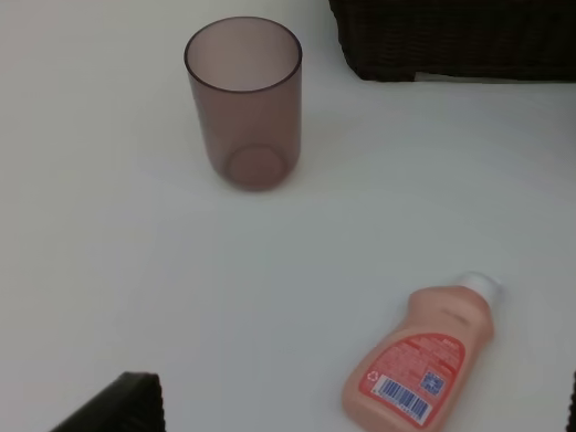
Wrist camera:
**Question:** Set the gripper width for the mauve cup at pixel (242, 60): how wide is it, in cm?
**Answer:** The mauve cup at pixel (242, 60): about 6.3 centimetres.

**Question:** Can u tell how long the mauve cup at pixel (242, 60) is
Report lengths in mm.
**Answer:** 111 millimetres end to end.

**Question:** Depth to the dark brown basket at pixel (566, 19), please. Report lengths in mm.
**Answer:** Close to 474 millimetres.

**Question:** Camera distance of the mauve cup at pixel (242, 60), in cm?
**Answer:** It's 43.8 centimetres away.

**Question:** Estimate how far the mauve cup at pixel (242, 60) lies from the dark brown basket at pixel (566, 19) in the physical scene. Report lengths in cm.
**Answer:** ~22.8 centimetres

